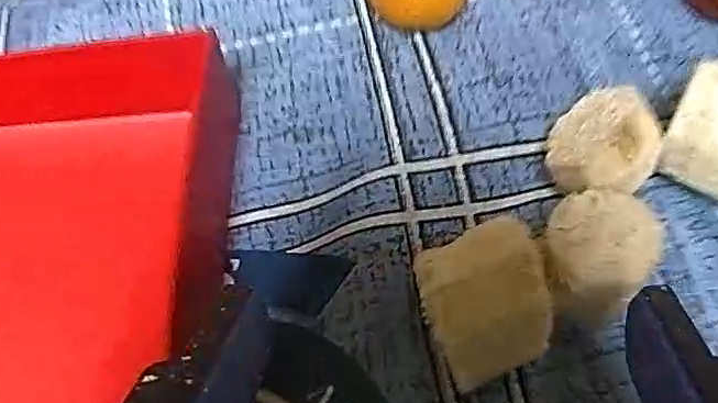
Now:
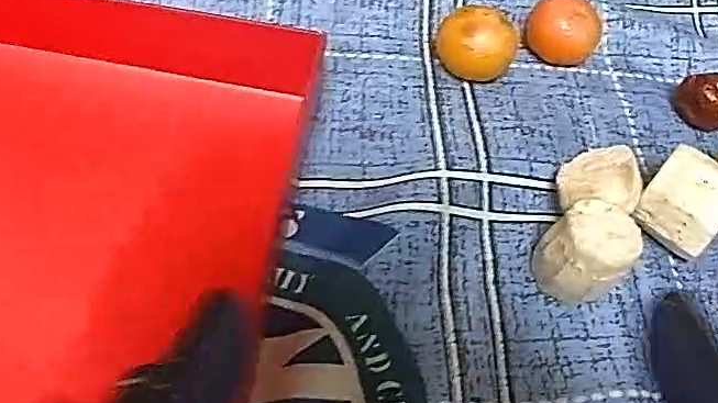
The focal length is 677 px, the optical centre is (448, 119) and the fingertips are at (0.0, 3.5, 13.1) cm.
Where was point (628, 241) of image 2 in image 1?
[657, 203]
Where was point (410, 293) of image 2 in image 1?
[386, 341]
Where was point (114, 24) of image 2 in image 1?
out of view
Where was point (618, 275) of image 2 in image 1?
[654, 248]
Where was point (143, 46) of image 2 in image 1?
[26, 98]
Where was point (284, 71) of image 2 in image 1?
[174, 84]
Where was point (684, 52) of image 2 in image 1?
out of view
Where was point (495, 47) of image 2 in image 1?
out of view
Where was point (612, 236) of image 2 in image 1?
[636, 202]
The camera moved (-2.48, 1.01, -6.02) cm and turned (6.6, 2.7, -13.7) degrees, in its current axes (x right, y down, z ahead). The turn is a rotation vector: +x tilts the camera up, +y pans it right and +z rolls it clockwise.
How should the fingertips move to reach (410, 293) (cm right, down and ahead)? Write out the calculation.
In image 1: (386, 341)
Lens distortion: small
Corrected for the turn = (386, 341) rotated by (-6.6, -2.7, 13.7) degrees = (287, 406)
Disparity in x = 287 - 410 = -123 px
Pixels from centre = 287 - 448 = -161 px
Depth = (focal length * move right - pixels from centre * move ahead) / disparity = (677 * (-2.48) - (-161) * (-6.02)) / (-123) = (-1678.96 - 969.22) / (-123) = -2648.18 / (-123) = 21.5 cm
Right of the camera ~ -1.2 cm
Down from the camera ~ 5.7 cm
Offset = (right, down, depth) - fingertips = (-1.2, 5.7, 21.5) - (0.0, 3.5, 13.1) = (-1.2, 2.2, 8.4) cm
Is that point where the fingertips would close? no
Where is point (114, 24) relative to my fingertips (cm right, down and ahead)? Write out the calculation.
In image 1: out of view, so can't triangulate
Depth by eye ~ 23.6 cm
Right of the camera ~ -12.8 cm
Down from the camera ~ -3.6 cm
Offset = (right, down, depth) - fingertips = (-12.8, -3.6, 23.6) - (0.0, 3.5, 13.1) = (-12.8, -7.1, 10.5) cm
Is that point where the fingertips would close? no
